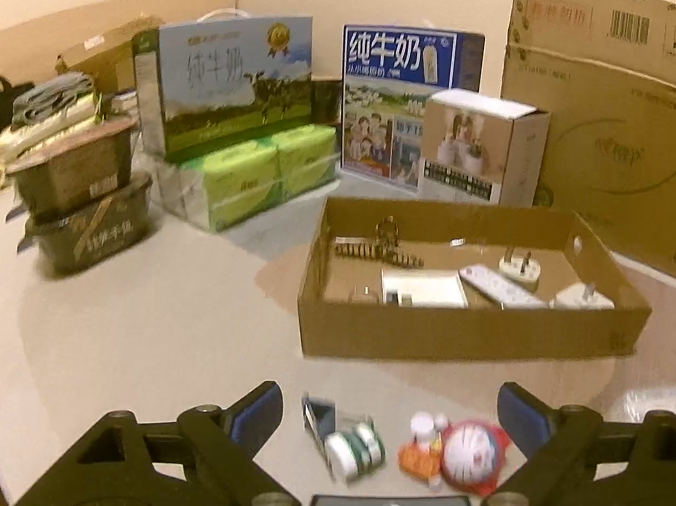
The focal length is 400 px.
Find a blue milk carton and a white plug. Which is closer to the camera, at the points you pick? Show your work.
Blue milk carton: at (394, 69), depth ≈ 57.5 cm
White plug: at (519, 268), depth ≈ 45.7 cm
Comparison: 45.7 < 57.5
Closer to the camera: white plug
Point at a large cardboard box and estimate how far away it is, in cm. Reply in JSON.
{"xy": [337, 326], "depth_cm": 33.1}
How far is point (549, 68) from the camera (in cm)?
48.4
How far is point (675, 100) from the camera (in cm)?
39.4
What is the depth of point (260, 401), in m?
0.117
